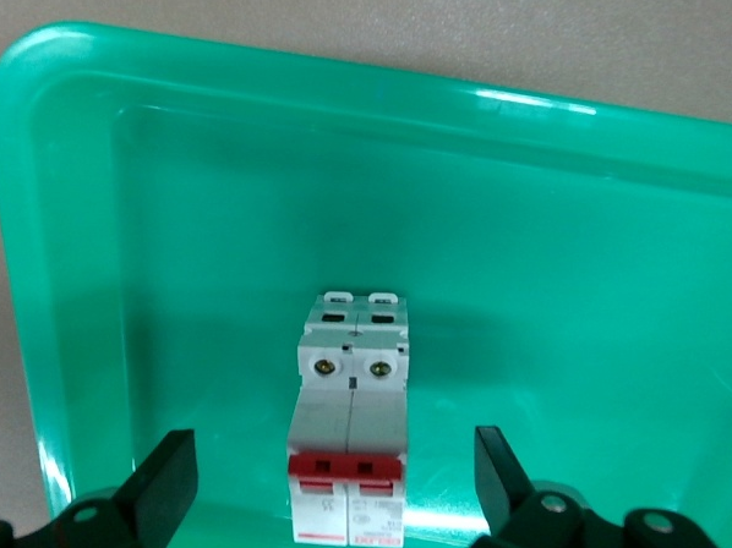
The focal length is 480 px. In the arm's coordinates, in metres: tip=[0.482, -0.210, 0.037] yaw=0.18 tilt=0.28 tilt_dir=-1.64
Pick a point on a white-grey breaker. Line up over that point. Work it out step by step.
White-grey breaker: at (350, 396)
Going straight down, the gripper lands at: (335, 436)
Error right in the picture ~ 0.007 m
Error up in the picture ~ 0.020 m
Picture right, in the arm's axes = (cos(yaw), sin(yaw)) = (cos(0.18), sin(0.18)) = (0.984, 0.179)
Picture up, in the arm's axes = (-sin(yaw), cos(yaw)) = (-0.179, 0.984)
Move = error right * picture right + error up * picture up = 0.007 * (0.984, 0.179) + 0.020 * (-0.179, 0.984) = (0.003, 0.021) m
Goal = tip + move = (0.482, -0.210) + (0.003, 0.021) = (0.485, -0.189) m
Length of the move = sqrt(0.003**2 + 0.021**2) = 0.021 m
Lined up before the move (within 0.02 m)? 0.021 >= 0.02, so no
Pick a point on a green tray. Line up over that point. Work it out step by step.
Green tray: at (584, 275)
Going straight down, the gripper lands at: (335, 436)
Error right in the picture ~ 0.092 m
Error up in the picture ~ 0.043 m
Picture right, in the arm's axes = (cos(yaw), sin(yaw)) = (cos(0.18), sin(0.18)) = (0.984, 0.179)
Picture up, in the arm's axes = (-sin(yaw), cos(yaw)) = (-0.179, 0.984)
Move = error right * picture right + error up * picture up = 0.092 * (0.984, 0.179) + 0.043 * (-0.179, 0.984) = (0.083, 0.059) m
Goal = tip + move = (0.482, -0.210) + (0.083, 0.059) = (0.565, -0.151) m
Length of the move = sqrt(0.083**2 + 0.059**2) = 0.102 m
Lined up before the move (within 0.02 m)? 0.102 >= 0.02, so no
